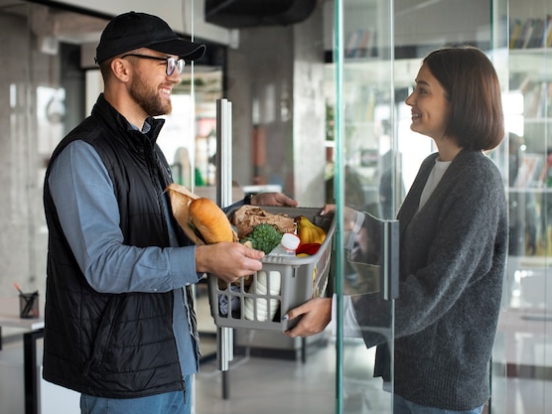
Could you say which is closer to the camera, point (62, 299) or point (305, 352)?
point (62, 299)

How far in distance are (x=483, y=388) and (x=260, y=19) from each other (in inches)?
168

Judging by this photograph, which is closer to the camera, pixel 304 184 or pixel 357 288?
pixel 357 288

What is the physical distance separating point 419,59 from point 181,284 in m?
0.70

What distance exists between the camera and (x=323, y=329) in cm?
152

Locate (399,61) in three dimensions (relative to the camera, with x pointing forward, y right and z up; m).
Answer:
(1.59, 0.26, 0.31)

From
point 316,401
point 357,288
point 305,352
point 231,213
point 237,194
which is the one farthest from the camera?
point 305,352

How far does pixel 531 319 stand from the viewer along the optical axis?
4912 millimetres

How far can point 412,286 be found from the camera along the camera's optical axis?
4.87 ft

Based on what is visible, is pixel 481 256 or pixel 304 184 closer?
pixel 481 256

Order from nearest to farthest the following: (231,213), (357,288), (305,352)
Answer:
(357,288)
(231,213)
(305,352)

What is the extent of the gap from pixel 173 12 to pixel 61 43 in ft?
3.38

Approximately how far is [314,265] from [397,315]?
21cm

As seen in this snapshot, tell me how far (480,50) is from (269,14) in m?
3.79

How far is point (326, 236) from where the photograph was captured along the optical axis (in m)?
1.64

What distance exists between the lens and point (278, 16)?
5.29 m

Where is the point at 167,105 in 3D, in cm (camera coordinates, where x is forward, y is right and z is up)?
(191, -27, 26)

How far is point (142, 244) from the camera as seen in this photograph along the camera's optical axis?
5.86 feet

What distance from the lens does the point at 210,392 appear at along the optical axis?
5.00m

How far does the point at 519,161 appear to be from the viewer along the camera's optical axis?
4.80 m

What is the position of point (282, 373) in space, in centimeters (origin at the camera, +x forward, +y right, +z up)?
(533, 5, -118)

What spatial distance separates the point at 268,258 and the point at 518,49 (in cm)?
394

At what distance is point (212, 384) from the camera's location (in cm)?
520
